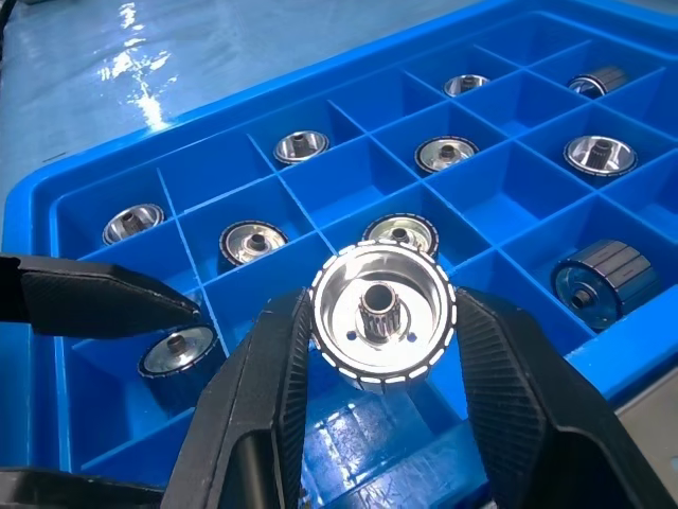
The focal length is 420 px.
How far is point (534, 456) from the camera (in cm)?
6.2
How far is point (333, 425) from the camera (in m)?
0.168
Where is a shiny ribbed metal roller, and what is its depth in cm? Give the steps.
Position in the image: (382, 297)
Edge pixels: (377, 241), (391, 391)
Span in pixels = √((391 − 377)² + (391 − 241)²) = 151 px
Real span ≈ 3.8 cm
Depth = focal length × real span / span in pixels = 420 × 3.8 / 151 = 10.6 cm
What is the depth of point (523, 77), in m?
0.252
